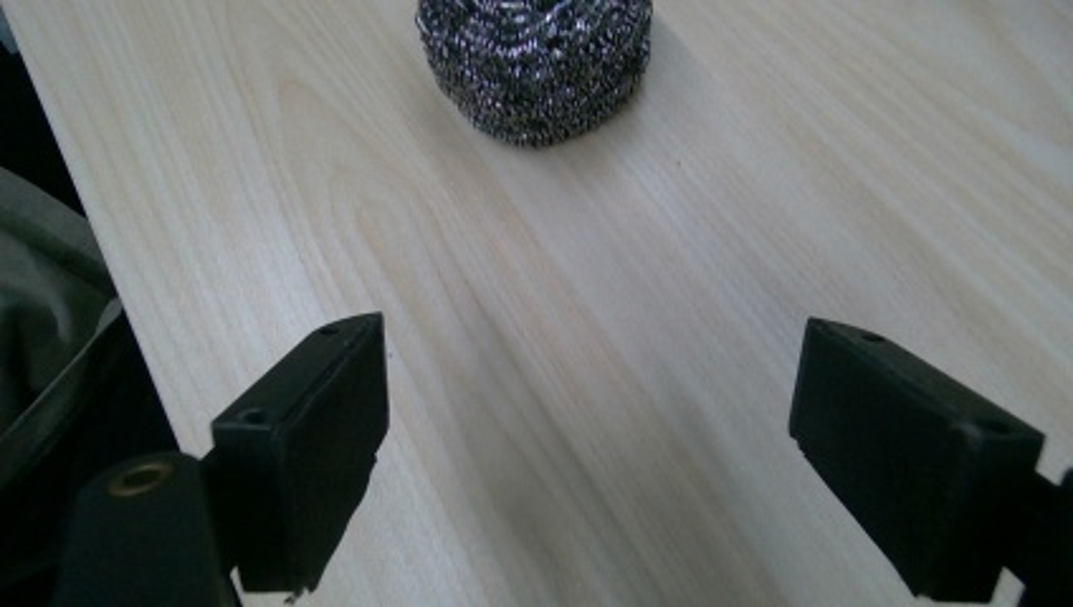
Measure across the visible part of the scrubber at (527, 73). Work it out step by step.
Physical size ≈ 5.5 cm
Endpoints: (434, 73), (644, 73)
Size in the image = 644 − 434 = 210 px
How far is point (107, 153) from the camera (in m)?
0.167
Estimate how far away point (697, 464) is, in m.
0.130
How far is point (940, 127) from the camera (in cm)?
14.7
